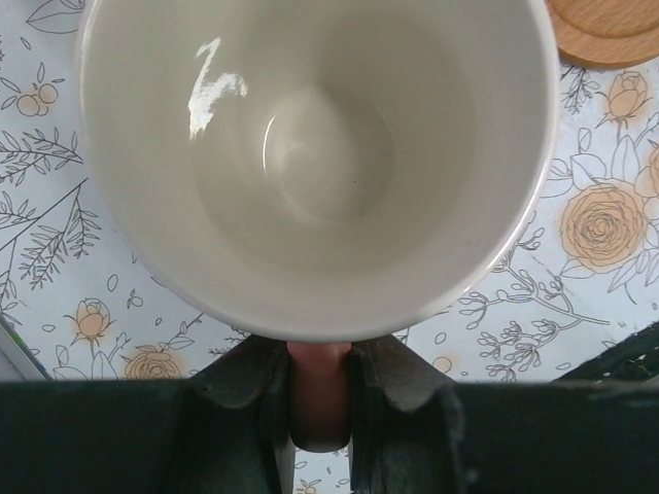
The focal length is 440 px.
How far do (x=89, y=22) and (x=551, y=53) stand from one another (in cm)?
8.5

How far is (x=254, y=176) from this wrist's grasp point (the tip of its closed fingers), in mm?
50

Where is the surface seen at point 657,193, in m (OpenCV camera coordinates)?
(0.147, -0.024, 0.195)

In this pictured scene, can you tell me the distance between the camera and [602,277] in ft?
0.661

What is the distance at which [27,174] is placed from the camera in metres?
0.198

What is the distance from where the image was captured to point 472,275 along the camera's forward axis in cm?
8.3

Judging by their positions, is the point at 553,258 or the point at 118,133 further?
the point at 553,258

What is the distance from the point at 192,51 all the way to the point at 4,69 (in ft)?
0.441

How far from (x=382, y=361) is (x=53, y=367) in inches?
7.71

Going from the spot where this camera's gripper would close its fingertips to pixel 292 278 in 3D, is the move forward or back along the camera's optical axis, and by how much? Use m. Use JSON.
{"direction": "back", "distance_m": 0.035}

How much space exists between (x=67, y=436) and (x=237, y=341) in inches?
7.22

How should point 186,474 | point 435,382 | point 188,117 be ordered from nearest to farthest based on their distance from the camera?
point 186,474 → point 435,382 → point 188,117

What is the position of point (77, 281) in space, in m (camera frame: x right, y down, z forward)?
(-0.117, 0.016, 0.206)

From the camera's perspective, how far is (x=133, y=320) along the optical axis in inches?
8.23

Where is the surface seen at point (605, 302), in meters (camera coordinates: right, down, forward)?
(0.129, 0.026, 0.203)

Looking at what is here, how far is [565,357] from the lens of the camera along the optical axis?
0.683 feet

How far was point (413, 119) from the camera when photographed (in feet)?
0.423

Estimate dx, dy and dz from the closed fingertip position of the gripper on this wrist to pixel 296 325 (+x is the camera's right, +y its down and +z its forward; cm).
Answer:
(-0.7, -0.5, -6.1)

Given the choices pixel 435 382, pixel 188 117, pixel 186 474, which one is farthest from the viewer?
pixel 188 117

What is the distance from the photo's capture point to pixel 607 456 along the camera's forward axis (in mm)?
30

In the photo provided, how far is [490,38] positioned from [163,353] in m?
0.191

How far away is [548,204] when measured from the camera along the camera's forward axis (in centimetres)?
19.6

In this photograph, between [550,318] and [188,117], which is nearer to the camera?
[188,117]

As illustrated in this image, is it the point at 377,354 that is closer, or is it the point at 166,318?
the point at 377,354

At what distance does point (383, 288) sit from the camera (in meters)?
0.098

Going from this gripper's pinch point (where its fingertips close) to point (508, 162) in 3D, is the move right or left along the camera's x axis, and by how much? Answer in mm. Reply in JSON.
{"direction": "right", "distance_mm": 35}

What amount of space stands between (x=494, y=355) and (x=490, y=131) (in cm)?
14.6
